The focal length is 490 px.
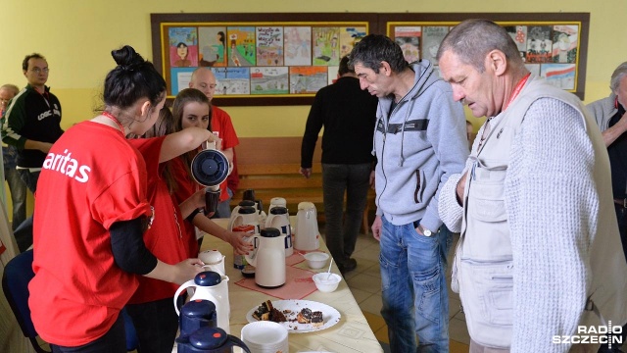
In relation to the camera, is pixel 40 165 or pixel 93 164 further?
pixel 40 165

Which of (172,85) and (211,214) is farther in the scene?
(172,85)

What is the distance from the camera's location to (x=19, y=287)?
171 centimetres

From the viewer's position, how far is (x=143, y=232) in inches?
54.7

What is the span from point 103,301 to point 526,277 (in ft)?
3.59

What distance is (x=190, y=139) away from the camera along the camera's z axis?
157 centimetres

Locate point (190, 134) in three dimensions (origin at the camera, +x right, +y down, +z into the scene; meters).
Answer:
(-0.39, -0.13, 1.58)

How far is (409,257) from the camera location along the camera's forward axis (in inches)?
79.6

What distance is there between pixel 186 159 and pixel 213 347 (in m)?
0.98

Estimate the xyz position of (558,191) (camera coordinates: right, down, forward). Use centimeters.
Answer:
(47, 3, 94)

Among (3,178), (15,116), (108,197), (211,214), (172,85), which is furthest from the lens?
(172,85)

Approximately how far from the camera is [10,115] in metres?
3.79

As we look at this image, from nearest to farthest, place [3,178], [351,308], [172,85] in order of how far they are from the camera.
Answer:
[351,308] → [3,178] → [172,85]

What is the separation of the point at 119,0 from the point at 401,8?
264cm

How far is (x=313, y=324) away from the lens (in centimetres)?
148

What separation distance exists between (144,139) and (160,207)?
221mm

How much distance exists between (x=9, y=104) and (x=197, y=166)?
3.03 m

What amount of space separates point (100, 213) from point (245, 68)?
3.56 meters

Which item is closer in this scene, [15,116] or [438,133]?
[438,133]

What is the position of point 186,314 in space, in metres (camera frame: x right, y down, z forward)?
(-0.30, 0.32, 1.15)

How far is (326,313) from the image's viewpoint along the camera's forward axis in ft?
5.12

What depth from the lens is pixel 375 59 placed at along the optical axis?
2.00 metres

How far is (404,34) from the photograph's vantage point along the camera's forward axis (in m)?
4.77
